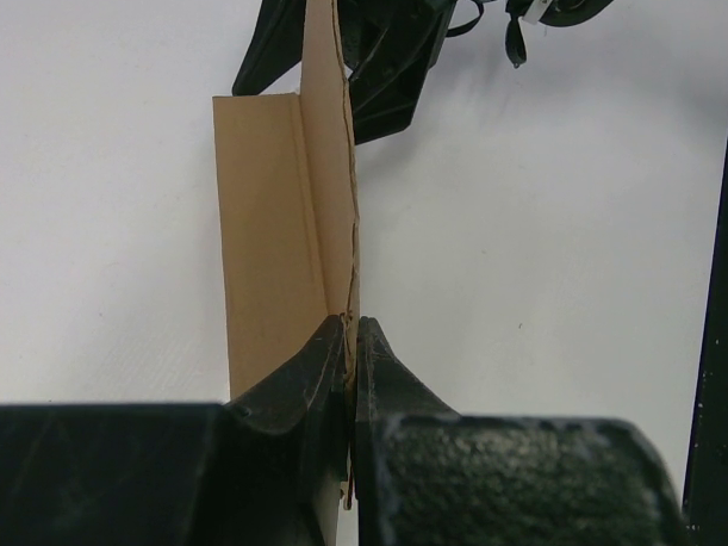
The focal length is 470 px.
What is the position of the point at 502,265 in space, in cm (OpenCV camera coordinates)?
(10.8, -0.6, 36.3)

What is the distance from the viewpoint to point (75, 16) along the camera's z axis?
394 mm

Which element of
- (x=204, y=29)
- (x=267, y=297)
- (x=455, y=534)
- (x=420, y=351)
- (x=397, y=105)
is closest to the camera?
(x=455, y=534)

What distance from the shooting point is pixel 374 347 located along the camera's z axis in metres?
0.11

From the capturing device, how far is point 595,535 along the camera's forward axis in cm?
2.9

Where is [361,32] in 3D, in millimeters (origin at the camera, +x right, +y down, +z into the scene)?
(-2, -154, 296)

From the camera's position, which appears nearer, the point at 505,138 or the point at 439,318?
the point at 439,318

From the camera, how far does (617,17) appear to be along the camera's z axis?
49.4cm

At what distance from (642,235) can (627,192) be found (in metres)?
0.04

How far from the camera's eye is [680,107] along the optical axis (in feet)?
1.50

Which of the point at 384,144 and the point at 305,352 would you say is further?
the point at 384,144

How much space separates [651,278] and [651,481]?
409 millimetres

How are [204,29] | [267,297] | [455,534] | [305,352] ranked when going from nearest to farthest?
[455,534] < [305,352] < [267,297] < [204,29]

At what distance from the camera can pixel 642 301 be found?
36.9cm

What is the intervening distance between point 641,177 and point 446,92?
0.19m

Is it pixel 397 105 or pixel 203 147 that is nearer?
pixel 397 105

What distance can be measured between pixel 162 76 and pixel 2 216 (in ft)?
0.53

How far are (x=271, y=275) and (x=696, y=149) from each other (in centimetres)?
43.5

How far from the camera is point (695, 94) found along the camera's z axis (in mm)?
467

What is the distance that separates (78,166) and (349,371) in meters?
0.33

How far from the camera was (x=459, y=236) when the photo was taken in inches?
14.46

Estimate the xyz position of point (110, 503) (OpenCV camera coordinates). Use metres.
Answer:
(-0.017, 0.015, 0.031)

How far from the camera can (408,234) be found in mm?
362
